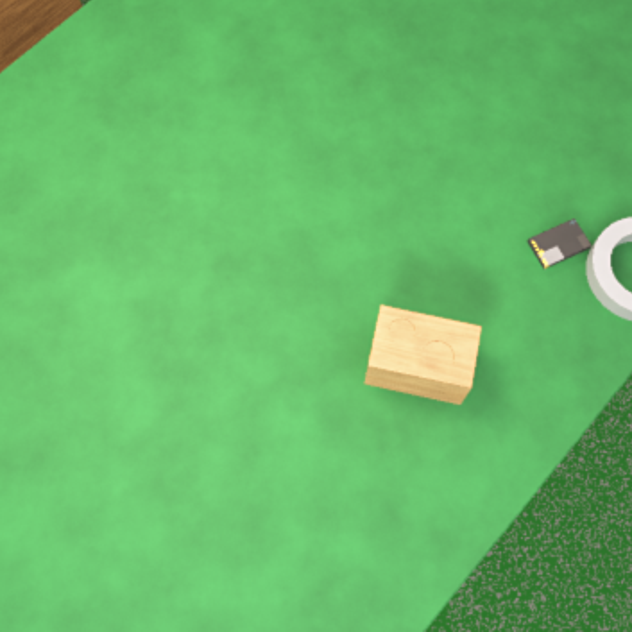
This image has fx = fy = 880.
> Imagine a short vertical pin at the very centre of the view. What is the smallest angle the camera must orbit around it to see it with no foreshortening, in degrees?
70
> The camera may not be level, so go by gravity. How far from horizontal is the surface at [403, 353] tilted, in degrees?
2
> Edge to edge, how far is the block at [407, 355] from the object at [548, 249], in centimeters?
12.3
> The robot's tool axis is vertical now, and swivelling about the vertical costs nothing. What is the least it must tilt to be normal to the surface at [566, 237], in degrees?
0
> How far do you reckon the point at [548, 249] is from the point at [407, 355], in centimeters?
22.2
